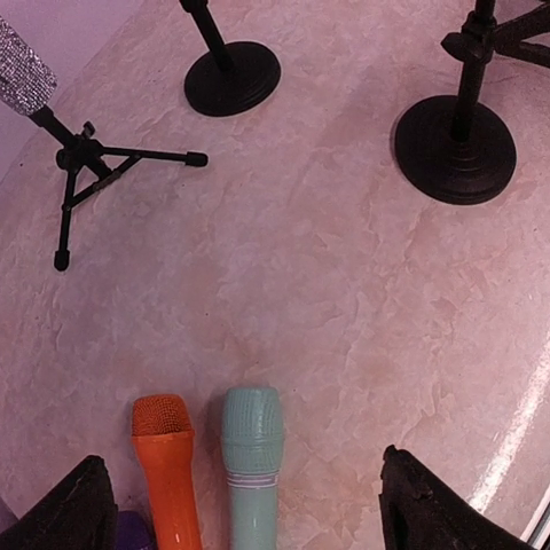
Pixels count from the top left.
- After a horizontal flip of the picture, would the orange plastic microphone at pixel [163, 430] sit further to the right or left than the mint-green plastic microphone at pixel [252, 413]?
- Right.
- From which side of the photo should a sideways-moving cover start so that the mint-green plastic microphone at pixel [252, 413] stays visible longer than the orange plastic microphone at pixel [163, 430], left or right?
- Left.
